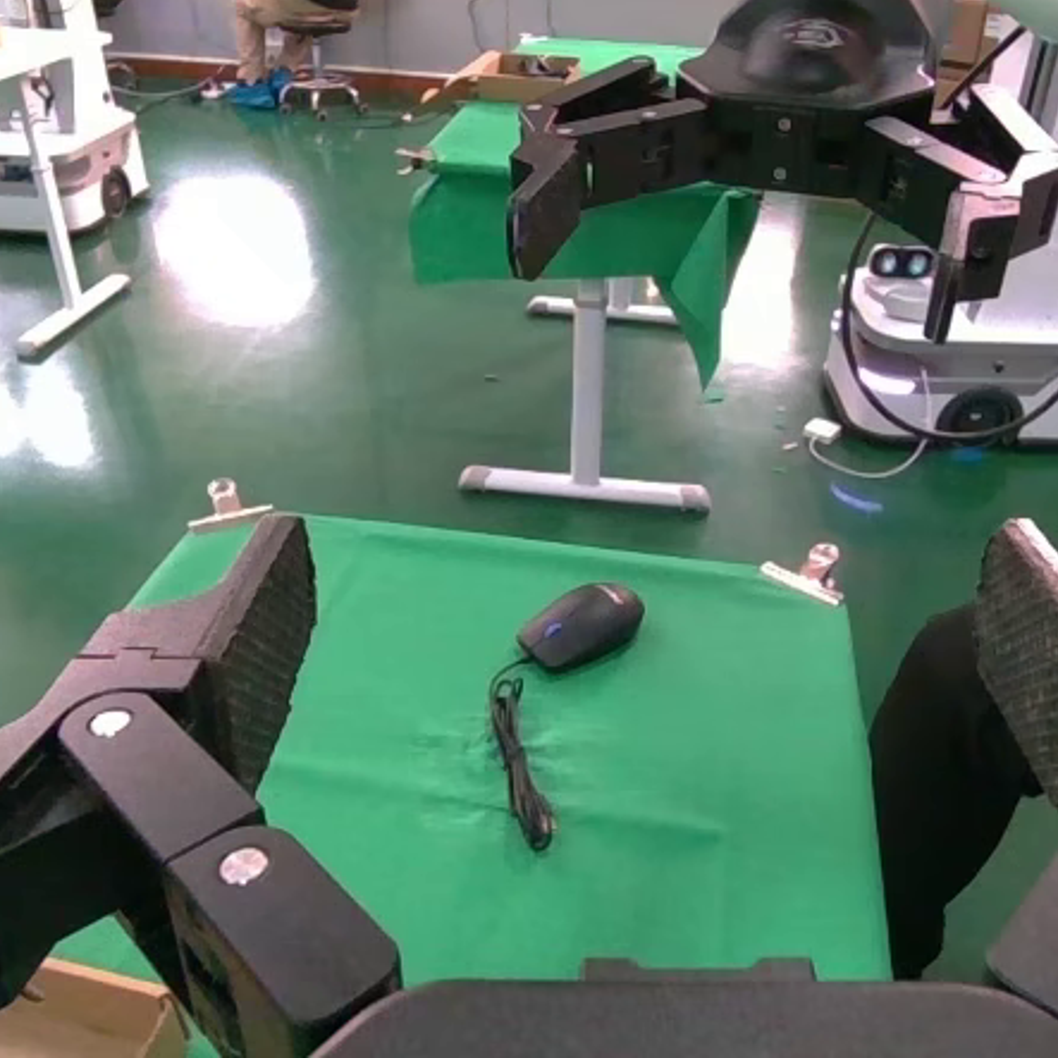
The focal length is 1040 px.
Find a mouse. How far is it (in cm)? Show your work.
Position in the image: (583, 626)
Edge pixels: (527, 654), (638, 598)
Apparent span = √((638 - 527)² + (654 - 598)²) = 124 px
True span ≈ 10.1 cm
Distance from the camera = focal length × true span / apparent span = 1040 × 10.1 / 124 = 84.7 cm
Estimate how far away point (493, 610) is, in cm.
87.3
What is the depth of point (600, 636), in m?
0.821
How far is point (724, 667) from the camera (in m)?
0.829
